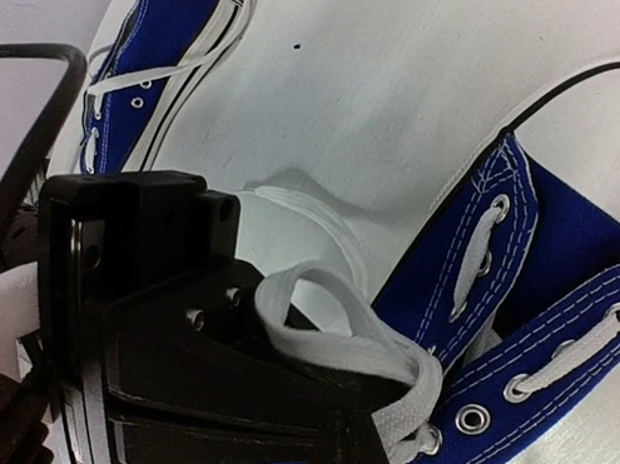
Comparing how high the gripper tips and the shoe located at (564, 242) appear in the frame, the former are lower.
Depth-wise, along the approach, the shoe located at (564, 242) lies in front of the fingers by 1.4 inches.
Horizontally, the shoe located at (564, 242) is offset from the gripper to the right.
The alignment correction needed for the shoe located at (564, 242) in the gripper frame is 2.3 inches to the right and 1.1 inches up.
